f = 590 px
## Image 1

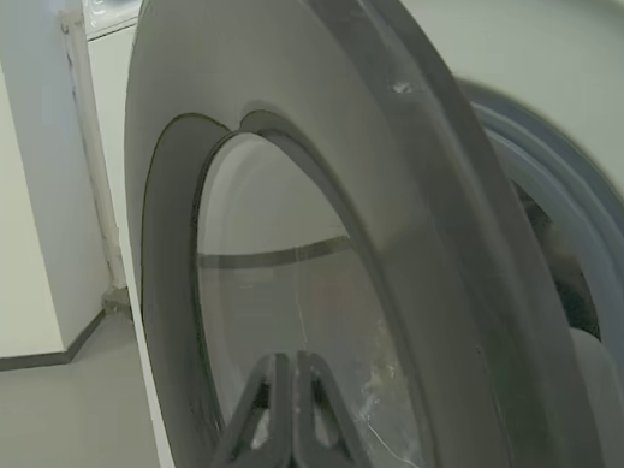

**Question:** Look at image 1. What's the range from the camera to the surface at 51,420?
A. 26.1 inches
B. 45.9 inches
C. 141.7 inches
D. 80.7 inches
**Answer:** B.

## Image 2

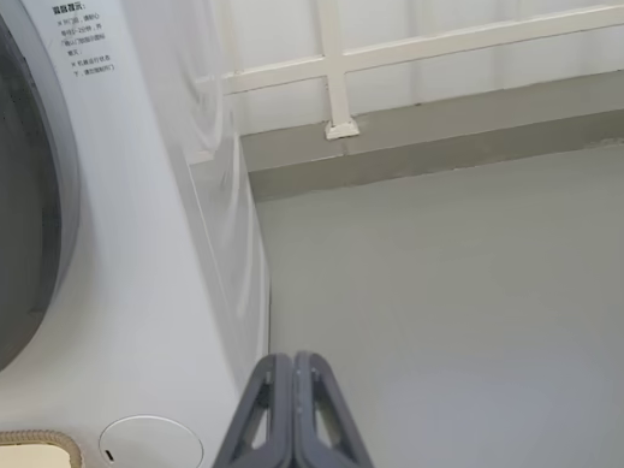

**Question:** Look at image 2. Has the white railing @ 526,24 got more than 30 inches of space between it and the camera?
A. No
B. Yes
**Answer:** B.

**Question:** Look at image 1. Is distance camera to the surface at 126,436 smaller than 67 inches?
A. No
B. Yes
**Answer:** B.

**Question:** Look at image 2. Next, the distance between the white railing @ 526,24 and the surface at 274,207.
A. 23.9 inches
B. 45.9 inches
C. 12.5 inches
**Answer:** A.

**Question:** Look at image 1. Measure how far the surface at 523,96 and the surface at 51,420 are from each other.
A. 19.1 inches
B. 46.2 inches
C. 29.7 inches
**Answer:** B.

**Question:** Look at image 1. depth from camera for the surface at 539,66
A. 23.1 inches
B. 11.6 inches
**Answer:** B.

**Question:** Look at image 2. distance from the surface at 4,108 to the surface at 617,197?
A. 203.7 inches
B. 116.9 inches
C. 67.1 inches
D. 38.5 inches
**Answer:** D.

